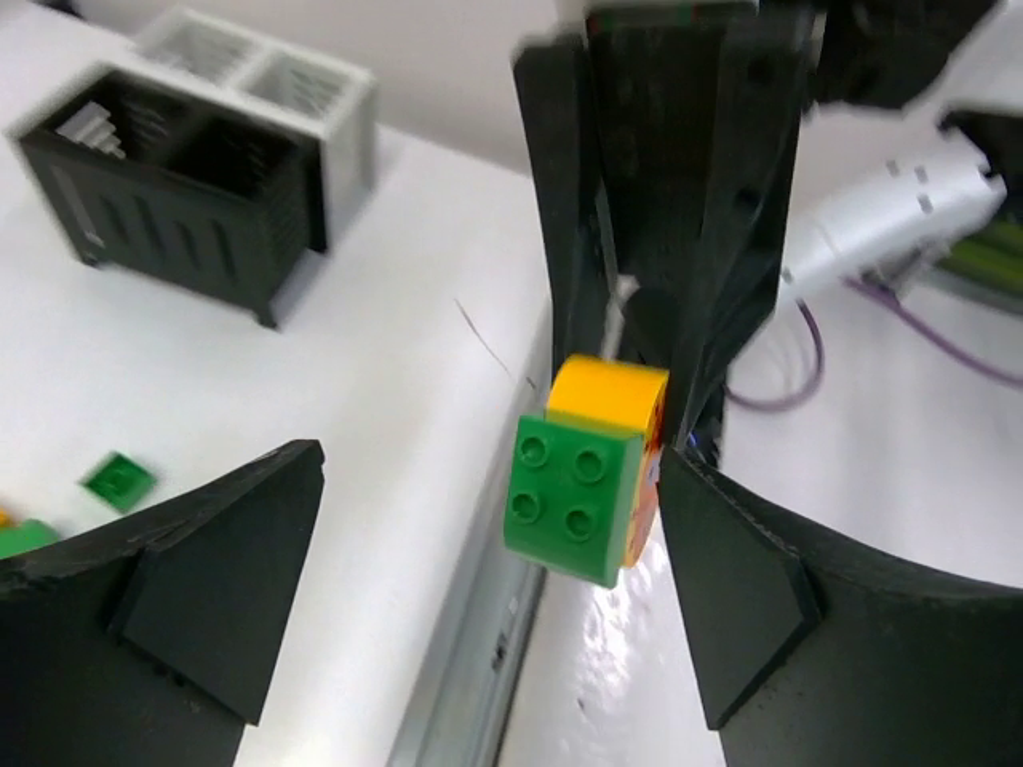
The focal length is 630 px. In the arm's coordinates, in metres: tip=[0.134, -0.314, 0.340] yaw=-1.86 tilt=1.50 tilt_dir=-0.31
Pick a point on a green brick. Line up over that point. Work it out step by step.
Green brick: pixel (573, 470)
Going straight down, the gripper lands at: (408, 695)
Gap right in the picture ≈ 0.026 m
Gap up in the picture ≈ 0.008 m
Picture right, in the arm's axes = (cos(yaw), sin(yaw)) = (cos(-1.86), sin(-1.86)) = (-0.285, -0.958)
Picture up, in the arm's axes = (-sin(yaw), cos(yaw)) = (0.958, -0.285)
Move = gap right × picture right + gap up × picture up = 0.026 × (-0.285, -0.958) + 0.008 × (0.958, -0.285) = (0.000, -0.027) m
Goal = tip + move = (0.134, -0.314) + (0.000, -0.027) = (0.134, -0.341) m
Length of the move = √(0.000² + (-0.027)²) = 0.027 m
Lined up to begin with (within 0.02 m)? 0.027 ≥ 0.02, so no
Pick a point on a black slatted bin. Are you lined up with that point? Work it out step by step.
Black slatted bin: pixel (165, 184)
Going straight down, the gripper lands at: (408, 695)
Gap right in the picture ≈ -0.210 m
Gap up in the picture ≈ 0.300 m
Picture right, in the arm's axes = (cos(yaw), sin(yaw)) = (cos(-1.86), sin(-1.86)) = (-0.285, -0.958)
Picture up, in the arm's axes = (-sin(yaw), cos(yaw)) = (0.958, -0.285)
Move = gap right × picture right + gap up × picture up = -0.210 × (-0.285, -0.958) + 0.300 × (0.958, -0.285) = (0.347, 0.116) m
Goal = tip + move = (0.134, -0.314) + (0.347, 0.116) = (0.481, -0.198) m
Length of the move = √(0.347² + 0.116²) = 0.366 m
Lined up (within 0.02 m)? 0.366 ≥ 0.02, so no
